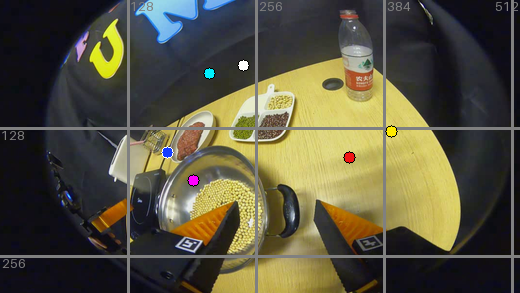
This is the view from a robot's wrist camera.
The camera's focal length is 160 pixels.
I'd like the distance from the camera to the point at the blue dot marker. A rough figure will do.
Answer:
498 millimeters
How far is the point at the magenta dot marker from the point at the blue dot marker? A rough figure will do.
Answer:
258 millimeters
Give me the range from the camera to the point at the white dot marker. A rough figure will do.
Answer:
460 millimeters
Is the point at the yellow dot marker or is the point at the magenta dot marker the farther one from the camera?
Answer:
the point at the magenta dot marker
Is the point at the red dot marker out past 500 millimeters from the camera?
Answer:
no
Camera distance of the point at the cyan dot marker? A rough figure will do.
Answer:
486 millimeters
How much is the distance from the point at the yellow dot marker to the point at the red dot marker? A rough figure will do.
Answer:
99 millimeters
